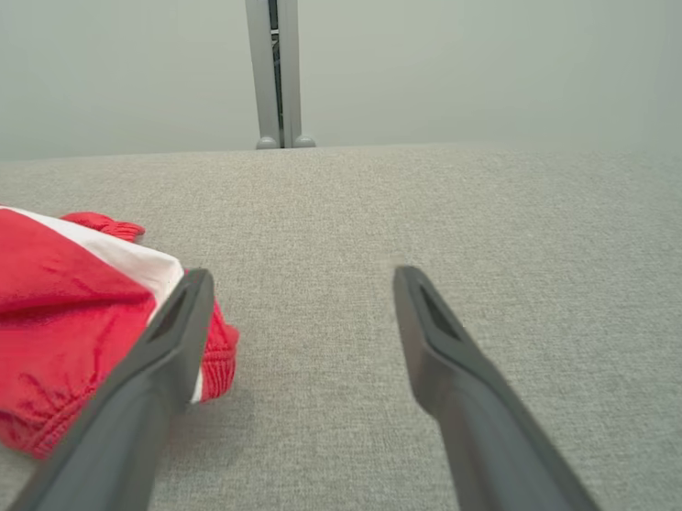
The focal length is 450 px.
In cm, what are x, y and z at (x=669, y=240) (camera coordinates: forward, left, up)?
(32.1, -21.6, 1.0)

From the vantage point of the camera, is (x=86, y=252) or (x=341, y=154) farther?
(x=341, y=154)

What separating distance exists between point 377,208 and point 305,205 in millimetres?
53

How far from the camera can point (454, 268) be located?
286 millimetres

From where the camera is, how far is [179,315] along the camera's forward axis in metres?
0.090

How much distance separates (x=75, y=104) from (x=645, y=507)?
89.4cm

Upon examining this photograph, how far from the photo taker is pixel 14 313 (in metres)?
0.179

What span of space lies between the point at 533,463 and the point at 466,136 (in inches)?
32.61

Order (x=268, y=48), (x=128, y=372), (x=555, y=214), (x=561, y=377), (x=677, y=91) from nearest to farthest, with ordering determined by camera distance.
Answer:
1. (x=128, y=372)
2. (x=561, y=377)
3. (x=555, y=214)
4. (x=268, y=48)
5. (x=677, y=91)

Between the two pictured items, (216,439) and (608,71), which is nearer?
(216,439)

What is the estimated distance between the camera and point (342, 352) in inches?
9.08

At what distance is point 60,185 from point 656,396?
44.1cm

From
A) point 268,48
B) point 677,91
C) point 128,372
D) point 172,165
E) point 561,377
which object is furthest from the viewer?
point 677,91

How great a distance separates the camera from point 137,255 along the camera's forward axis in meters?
0.194

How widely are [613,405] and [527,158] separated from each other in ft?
0.883

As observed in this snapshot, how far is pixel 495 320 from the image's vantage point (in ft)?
0.829

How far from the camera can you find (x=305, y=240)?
0.999 ft

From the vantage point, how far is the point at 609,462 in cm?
19.6

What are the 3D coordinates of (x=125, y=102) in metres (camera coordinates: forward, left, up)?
(0.757, 0.382, 0.273)

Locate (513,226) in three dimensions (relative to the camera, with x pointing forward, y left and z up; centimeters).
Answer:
(32.7, -11.8, 2.0)

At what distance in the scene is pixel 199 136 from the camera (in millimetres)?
807

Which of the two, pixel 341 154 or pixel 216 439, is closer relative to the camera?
pixel 216 439
